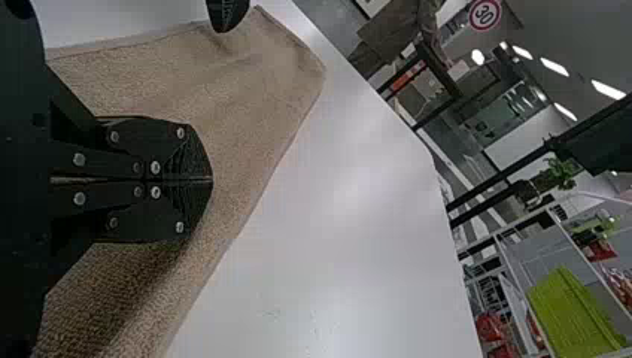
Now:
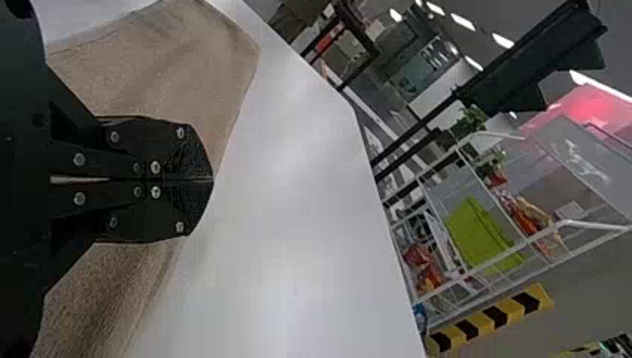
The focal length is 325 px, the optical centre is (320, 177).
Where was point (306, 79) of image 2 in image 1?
[381, 119]
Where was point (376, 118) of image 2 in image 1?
[447, 161]
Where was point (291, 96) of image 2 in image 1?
[364, 137]
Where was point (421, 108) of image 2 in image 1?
[498, 155]
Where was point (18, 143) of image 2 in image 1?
on the gripper
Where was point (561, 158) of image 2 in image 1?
out of view
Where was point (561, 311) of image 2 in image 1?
out of view
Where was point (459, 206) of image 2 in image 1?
[548, 278]
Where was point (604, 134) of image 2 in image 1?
out of view
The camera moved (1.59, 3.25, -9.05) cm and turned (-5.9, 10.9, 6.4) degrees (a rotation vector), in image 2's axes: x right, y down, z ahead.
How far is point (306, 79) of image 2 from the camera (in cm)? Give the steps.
Match in image 1: (381, 119)
Lens distortion: small
Without the rotation = (381, 119) rotated by (5.9, -10.9, -6.4) degrees = (311, 82)
Parallax in x = 311 - 306 = 5 px, too small to triangulate
Depth ≈ 79.2 cm
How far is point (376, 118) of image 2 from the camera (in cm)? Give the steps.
Match in image 1: (447, 161)
Lens distortion: small
Without the rotation = (447, 161) rotated by (5.9, -10.9, -6.4) degrees = (377, 119)
Parallax in x = 377 - 376 = 1 px, too small to triangulate
Depth ≈ 604.2 cm
